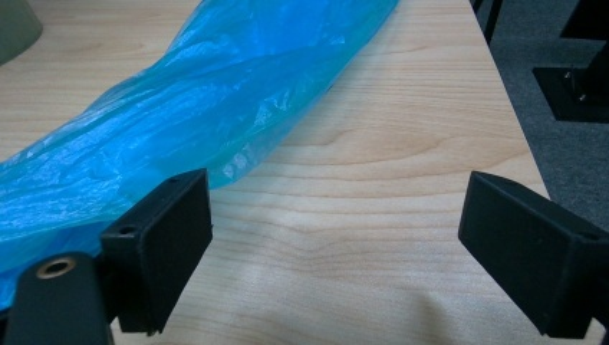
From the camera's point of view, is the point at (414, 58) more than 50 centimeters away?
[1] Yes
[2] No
[2] No
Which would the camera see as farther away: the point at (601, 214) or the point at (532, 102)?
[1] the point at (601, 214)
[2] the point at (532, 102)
[2] the point at (532, 102)
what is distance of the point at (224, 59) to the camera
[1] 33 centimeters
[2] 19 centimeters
[2] 19 centimeters
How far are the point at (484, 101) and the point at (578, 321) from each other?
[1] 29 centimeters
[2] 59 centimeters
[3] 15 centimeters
[3] 15 centimeters
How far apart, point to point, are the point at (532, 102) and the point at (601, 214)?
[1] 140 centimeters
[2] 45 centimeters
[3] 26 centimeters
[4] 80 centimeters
[2] 45 centimeters
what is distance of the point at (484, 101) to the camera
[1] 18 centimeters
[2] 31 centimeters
[1] 18 centimeters
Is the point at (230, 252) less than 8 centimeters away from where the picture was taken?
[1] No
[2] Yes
[1] No
